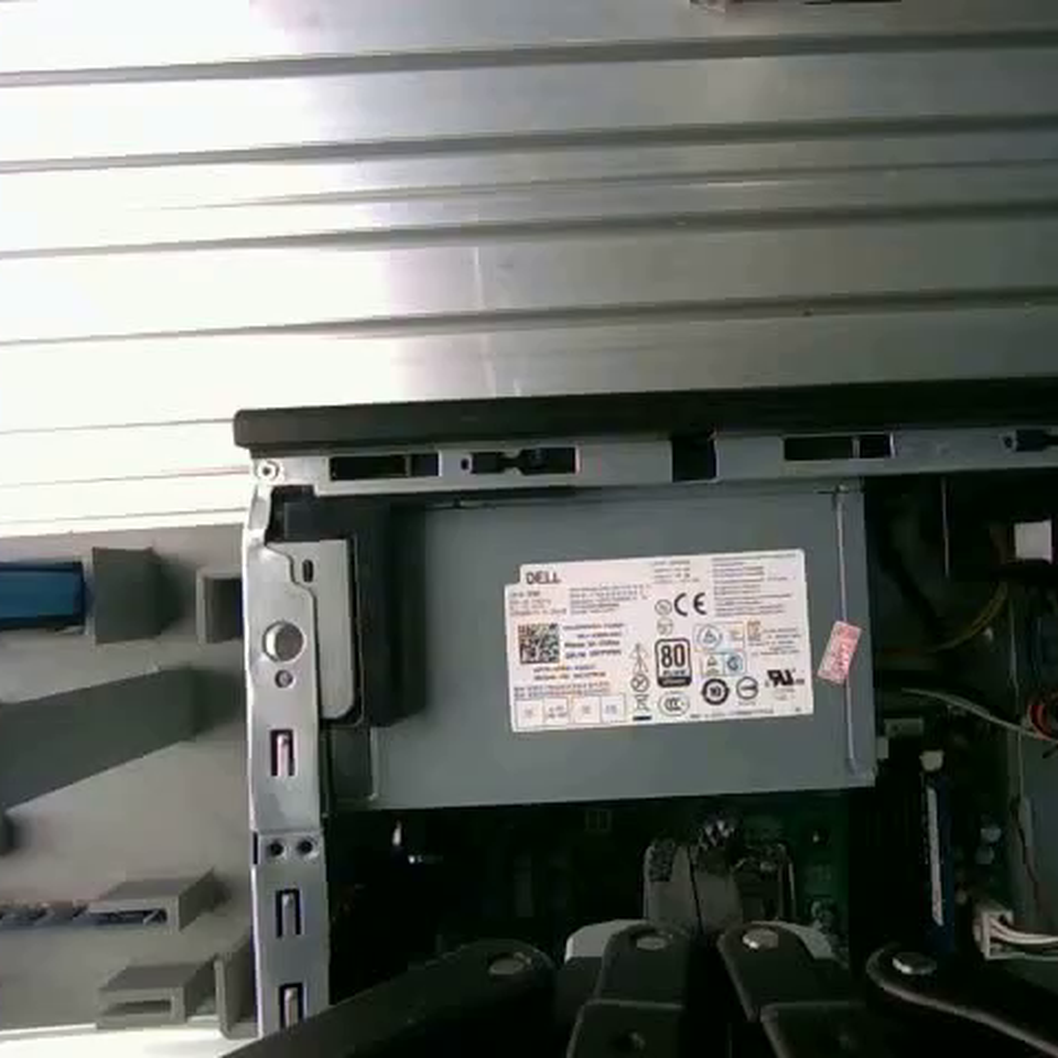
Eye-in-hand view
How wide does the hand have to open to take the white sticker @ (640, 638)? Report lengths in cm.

4.1 cm

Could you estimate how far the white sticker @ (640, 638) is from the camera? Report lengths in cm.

22.1 cm

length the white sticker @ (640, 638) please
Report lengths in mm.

77 mm

